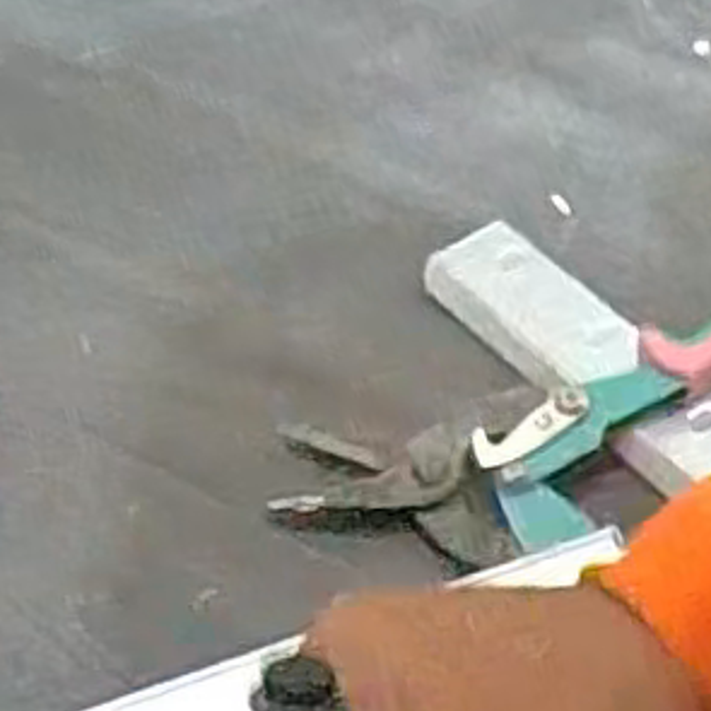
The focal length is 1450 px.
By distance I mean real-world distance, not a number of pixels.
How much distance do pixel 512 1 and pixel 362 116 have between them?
0.417 feet

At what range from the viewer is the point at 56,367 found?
0.547 metres

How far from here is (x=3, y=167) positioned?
2.015 ft

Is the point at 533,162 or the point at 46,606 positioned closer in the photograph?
the point at 46,606

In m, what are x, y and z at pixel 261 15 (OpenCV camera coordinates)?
(-0.046, -0.167, 0.709)

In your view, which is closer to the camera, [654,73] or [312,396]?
[312,396]

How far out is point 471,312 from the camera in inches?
21.80

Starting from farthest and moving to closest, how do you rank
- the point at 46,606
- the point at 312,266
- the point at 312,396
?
1. the point at 312,266
2. the point at 312,396
3. the point at 46,606

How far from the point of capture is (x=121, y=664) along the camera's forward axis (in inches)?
19.02

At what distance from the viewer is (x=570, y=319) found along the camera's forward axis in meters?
0.544

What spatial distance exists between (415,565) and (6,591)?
13.3 centimetres

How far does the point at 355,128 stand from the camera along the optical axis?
645mm

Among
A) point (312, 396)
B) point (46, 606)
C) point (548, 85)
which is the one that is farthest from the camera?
point (548, 85)

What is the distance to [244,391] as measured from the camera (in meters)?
0.541

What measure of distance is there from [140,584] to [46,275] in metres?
0.144

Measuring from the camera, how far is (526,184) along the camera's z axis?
631 millimetres

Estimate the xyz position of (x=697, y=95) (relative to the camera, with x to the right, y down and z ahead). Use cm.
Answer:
(16.4, -12.4, 68.1)

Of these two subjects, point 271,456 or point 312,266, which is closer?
point 271,456

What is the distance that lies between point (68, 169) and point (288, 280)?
0.109 m

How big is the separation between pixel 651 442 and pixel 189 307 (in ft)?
0.611

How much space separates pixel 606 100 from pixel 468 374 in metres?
0.202

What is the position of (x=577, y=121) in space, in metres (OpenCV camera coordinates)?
(0.102, -0.108, 0.663)

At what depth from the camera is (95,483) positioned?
0.513 metres
